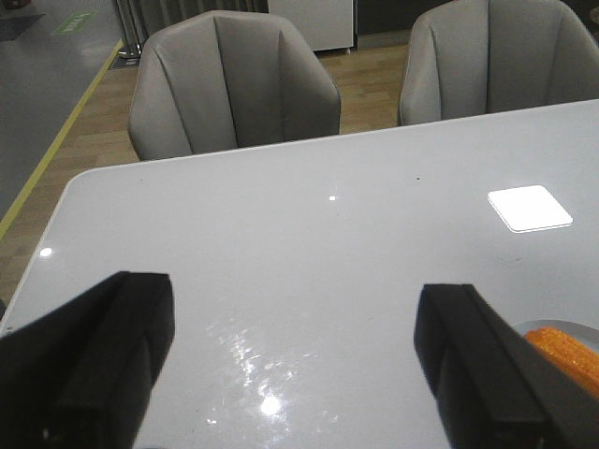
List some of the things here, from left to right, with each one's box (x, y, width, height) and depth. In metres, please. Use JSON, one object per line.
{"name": "gray upholstered chair", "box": [129, 11, 211, 149], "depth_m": 1.102}
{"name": "gray upholstered chair", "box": [398, 0, 201, 124], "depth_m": 1.047}
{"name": "white square coaster", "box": [488, 185, 85, 48], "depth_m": 0.686}
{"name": "gray plate", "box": [513, 320, 86, 33], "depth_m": 0.514}
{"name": "orange sponge", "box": [525, 326, 74, 73], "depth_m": 0.445}

